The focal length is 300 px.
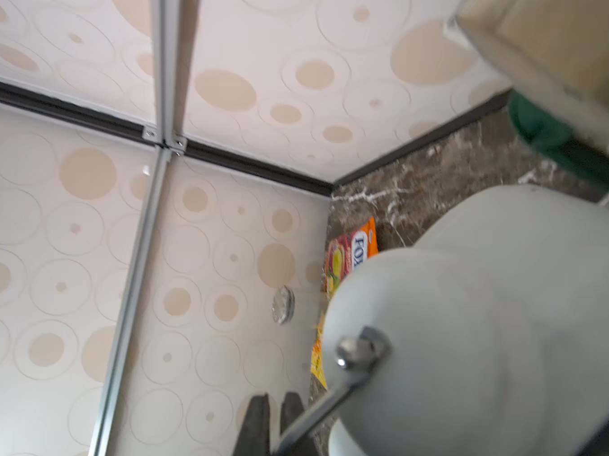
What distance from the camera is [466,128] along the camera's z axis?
1.516 ft

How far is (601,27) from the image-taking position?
0.682 feet

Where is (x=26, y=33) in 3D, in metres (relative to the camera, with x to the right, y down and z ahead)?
(-0.405, -0.264, 0.407)

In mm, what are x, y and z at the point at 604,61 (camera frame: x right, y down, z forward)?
(195, -102, 223)

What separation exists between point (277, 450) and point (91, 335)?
2.172ft

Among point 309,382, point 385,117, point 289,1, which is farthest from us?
point 309,382

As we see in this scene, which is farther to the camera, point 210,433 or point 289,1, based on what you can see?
point 210,433

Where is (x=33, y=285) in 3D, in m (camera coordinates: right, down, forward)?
(-0.519, 0.103, 0.522)

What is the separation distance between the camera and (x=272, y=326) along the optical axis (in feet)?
2.40

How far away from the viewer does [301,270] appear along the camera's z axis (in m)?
0.79

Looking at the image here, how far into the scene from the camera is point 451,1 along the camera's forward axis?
340 millimetres

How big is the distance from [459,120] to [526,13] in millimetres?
323

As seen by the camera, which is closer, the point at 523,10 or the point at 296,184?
the point at 523,10

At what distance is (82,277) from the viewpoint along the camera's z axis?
0.56 meters

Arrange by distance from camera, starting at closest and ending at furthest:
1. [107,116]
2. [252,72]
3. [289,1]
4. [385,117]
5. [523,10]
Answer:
[523,10] < [289,1] < [252,72] < [385,117] < [107,116]

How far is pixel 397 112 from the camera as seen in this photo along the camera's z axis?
52.1 centimetres

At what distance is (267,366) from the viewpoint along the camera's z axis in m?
0.71

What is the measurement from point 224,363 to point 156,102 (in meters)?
0.53

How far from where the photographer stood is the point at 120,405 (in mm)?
565

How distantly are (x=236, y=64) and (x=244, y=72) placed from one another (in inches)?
0.73

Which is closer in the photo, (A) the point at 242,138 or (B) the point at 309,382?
(A) the point at 242,138

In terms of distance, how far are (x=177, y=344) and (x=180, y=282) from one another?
12.6 centimetres

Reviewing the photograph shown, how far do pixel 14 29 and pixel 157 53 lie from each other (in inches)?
9.35
